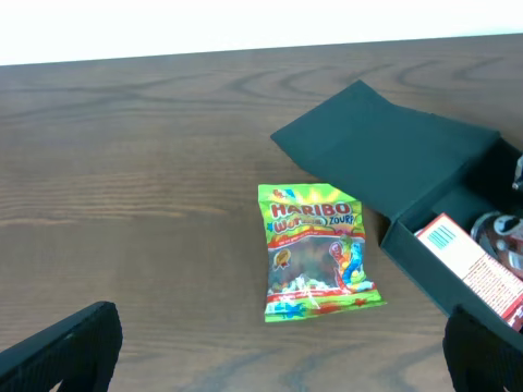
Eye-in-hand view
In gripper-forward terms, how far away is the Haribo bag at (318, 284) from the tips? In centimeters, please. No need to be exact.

Approximately 26 centimeters.

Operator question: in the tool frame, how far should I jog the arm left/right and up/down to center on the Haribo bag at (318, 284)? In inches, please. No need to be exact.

The gripper should go 2 inches right and 8 inches down.

